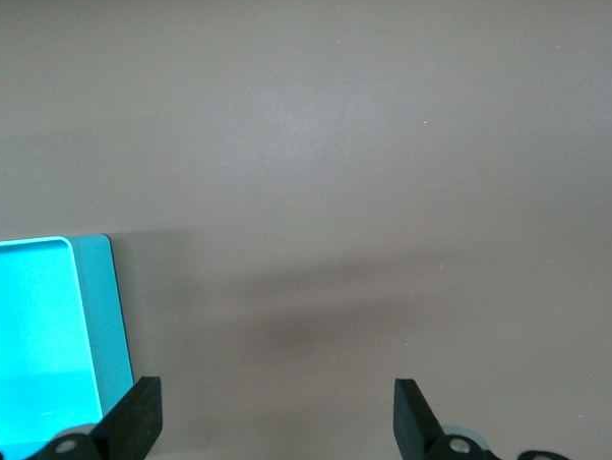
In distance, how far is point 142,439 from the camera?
0.434 feet

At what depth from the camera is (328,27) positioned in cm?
49.0

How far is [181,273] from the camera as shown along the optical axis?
1.763ft

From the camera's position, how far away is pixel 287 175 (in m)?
0.52

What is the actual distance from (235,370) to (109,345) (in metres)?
0.17

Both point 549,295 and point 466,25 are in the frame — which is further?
point 549,295

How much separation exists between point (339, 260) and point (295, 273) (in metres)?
0.06

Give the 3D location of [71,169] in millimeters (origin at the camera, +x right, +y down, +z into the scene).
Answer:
(-305, -79, 510)

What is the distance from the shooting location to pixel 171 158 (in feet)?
1.67

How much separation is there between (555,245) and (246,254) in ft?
1.39

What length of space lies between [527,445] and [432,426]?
60.6cm

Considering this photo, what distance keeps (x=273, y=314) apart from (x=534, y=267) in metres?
0.37

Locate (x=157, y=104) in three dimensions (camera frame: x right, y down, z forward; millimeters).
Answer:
(-189, -159, 500)

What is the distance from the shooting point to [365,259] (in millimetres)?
539

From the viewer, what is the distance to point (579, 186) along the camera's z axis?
1.719 ft

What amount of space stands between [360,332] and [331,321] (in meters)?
0.04

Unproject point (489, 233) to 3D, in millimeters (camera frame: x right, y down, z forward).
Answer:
(249, 5, 534)

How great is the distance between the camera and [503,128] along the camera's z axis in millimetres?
510

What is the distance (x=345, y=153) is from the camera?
512 mm
